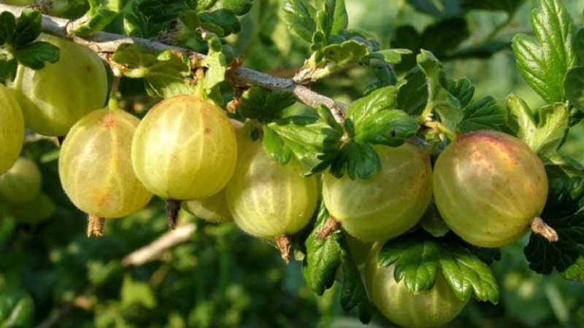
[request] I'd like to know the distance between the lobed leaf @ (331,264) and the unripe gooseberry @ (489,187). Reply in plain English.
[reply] Close to 3.6 cm.
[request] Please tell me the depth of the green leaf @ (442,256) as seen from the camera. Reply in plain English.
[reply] Around 21.8 cm.
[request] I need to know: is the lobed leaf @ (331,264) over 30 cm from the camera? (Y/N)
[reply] N
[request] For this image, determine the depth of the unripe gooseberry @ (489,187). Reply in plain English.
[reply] I'd say 20.6 cm.
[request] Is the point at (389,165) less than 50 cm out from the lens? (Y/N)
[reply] Y
